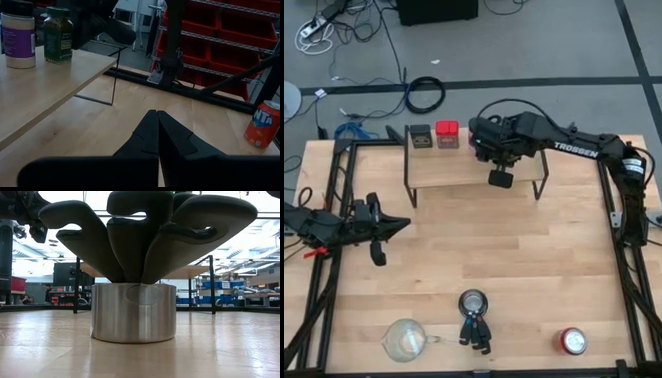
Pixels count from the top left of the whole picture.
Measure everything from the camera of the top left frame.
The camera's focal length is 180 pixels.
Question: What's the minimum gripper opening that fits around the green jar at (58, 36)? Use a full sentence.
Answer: To grasp the green jar at (58, 36), the gripper must open about 2.2 in.

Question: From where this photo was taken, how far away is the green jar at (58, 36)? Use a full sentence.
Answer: Looking through the camera, the green jar at (58, 36) is about 13.9 in away.

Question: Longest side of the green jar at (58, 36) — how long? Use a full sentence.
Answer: The object referred to as the green jar at (58, 36) is roughly 4.3 in long.

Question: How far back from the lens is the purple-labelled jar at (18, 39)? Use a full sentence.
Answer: The depth at the purple-labelled jar at (18, 39) is 11.9 in.

